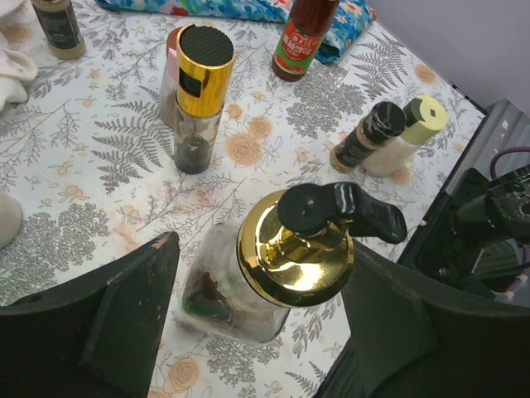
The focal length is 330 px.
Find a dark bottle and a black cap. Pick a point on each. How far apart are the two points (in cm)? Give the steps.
Dark bottle: at (310, 21), depth ~ 37.2 cm
Black cap: at (385, 122), depth ~ 33.4 cm
Difference in the image plane ~ 14.5 cm
Depth difference = 37.2 - 33.4 = 3.8 cm
Total distance = sqrt(difference in the image plane**2 + depth difference**2) = sqrt(14.5**2 + 3.8**2) = 15.0 cm
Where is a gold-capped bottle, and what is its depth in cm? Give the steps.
Position in the image: (280, 261)
Edges: (253, 206), (320, 303)
Apparent size = sqrt((320 - 253)**2 + (303 - 206)**2) = 118 px
Real size ~ 3.3 cm
Depth = focal length * real size / apparent size = 330 * 3.3 / 118 = 9.2 cm
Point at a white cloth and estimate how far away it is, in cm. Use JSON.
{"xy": [19, 70], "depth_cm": 34.4}
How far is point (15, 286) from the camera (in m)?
0.291
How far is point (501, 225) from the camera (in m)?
0.372
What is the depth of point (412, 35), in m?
0.573
